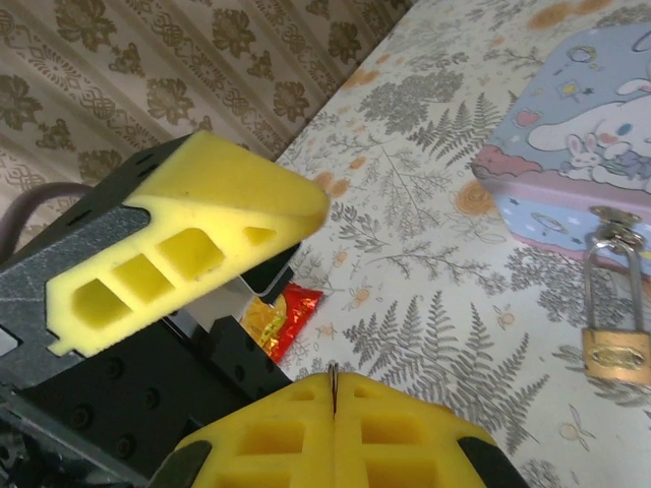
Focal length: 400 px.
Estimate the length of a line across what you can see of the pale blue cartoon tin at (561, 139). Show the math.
Actual size ≈ 14.0 cm
Edge pixels: (561, 44), (561, 252)
Apparent size = 252 - 44 = 208 px
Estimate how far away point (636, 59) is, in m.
0.222
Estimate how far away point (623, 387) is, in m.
0.204
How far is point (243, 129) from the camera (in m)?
0.654
